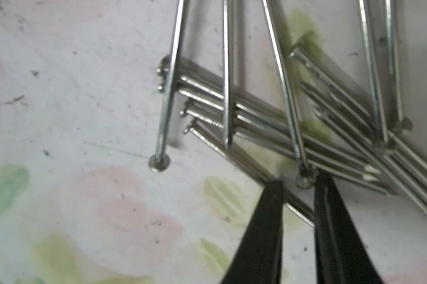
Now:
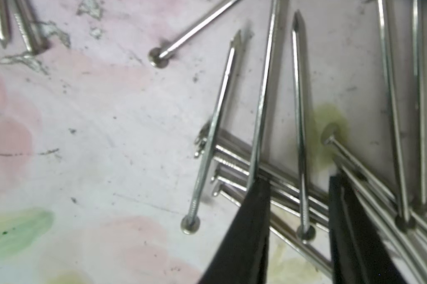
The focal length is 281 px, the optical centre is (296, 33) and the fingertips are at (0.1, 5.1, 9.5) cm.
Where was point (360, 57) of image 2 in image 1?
out of view
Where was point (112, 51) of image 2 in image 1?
out of view
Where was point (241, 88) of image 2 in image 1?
[201, 2]
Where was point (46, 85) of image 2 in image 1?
[2, 22]
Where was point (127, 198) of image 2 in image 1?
[99, 145]
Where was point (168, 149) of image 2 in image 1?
[133, 85]
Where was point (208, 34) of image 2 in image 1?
out of view
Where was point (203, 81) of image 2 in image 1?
out of view
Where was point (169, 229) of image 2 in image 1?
[144, 178]
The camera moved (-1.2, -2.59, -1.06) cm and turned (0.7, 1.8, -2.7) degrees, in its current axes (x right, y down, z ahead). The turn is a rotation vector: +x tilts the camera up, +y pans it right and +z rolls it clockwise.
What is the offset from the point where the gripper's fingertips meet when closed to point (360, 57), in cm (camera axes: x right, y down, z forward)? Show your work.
Match in image 1: out of view, so can't triangulate
Estimated depth ≈ 8.3 cm
Right of the camera = (x - centre x) · depth / focal length = (360 - 296) · 8.3 / 281 = 1.9 cm
Down from the camera = (y - centre y) · depth / focal length = (57 - 33) · 8.3 / 281 = 0.7 cm
From the fingertips = (right, down, depth) - fingertips = (1.9, 0.7, 8.3) - (0.1, 5.1, 9.5) = (1.8, -4.4, -1.2) cm
Would the fingertips close on that exact spot? no
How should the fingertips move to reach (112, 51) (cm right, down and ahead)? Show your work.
Match in image 1: out of view, so can't triangulate
Estimated depth ≈ 9.7 cm
Right of the camera = (x - centre x) · depth / focal length = (112 - 296) · 9.7 / 281 = -6.4 cm
Down from the camera = (y - centre y) · depth / focal length = (51 - 33) · 9.7 / 281 = 0.6 cm
From the fingertips = (right, down, depth) - fingertips = (-6.4, 0.6, 9.7) - (0.1, 5.1, 9.5) = (-6.5, -4.5, 0.2) cm
Would the fingertips close on that exact spot? no
